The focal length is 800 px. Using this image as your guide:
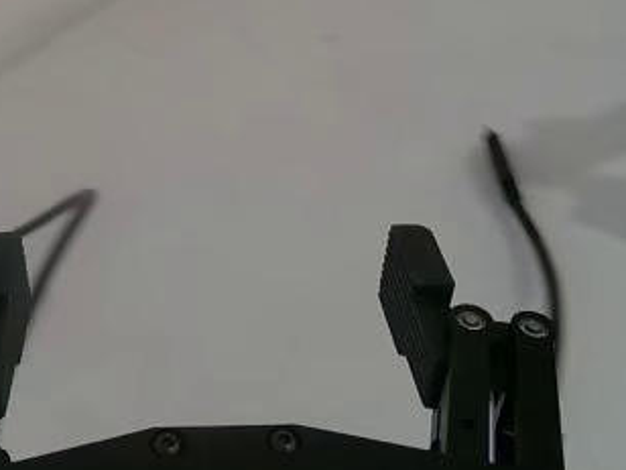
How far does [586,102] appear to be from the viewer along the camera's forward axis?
0.396m

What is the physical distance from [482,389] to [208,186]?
290 mm

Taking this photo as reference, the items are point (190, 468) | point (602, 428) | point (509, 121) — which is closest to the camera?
point (190, 468)

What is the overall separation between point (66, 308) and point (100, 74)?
0.629ft

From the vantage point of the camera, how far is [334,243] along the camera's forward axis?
0.374m

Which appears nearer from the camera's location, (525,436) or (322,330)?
(525,436)

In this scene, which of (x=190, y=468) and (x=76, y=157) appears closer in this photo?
(x=190, y=468)

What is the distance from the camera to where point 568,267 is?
1.095 feet

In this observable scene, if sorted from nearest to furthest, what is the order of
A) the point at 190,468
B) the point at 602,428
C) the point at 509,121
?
the point at 190,468 < the point at 602,428 < the point at 509,121

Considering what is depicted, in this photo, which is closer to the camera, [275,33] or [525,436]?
[525,436]

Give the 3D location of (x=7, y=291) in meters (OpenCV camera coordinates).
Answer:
(-0.057, 0.011, 0.144)

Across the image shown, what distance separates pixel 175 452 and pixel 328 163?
1.018ft

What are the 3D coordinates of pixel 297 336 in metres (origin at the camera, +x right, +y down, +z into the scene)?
(-0.007, 0.042, 0.341)

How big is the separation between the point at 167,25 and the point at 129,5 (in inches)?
1.90

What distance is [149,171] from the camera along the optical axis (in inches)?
16.81

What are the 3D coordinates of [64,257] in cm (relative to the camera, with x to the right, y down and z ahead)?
(-12.5, 1.1, 39.0)

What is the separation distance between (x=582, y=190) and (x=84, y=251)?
23.1cm

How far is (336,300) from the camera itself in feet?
1.152

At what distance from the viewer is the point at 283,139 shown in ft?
1.408

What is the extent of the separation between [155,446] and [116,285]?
27.4 cm

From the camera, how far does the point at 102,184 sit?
425 mm

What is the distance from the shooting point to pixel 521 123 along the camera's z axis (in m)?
0.397

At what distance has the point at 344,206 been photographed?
0.388 metres
